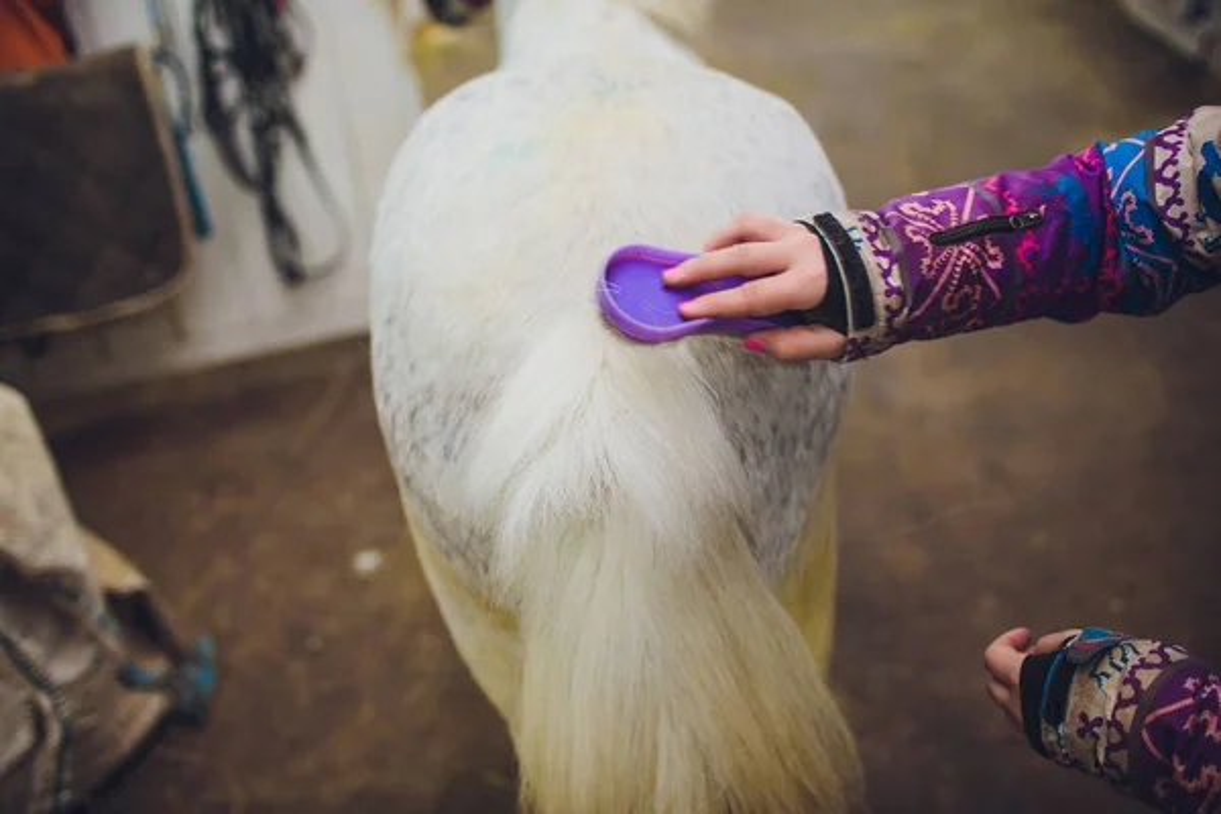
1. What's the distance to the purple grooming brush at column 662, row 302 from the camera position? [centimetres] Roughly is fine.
Approx. 94cm
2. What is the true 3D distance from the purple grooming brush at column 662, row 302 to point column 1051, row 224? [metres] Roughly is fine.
Approx. 0.30m
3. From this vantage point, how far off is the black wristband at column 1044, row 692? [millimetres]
Approx. 920mm
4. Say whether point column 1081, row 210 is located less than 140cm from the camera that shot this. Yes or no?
Yes
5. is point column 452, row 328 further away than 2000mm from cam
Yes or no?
No
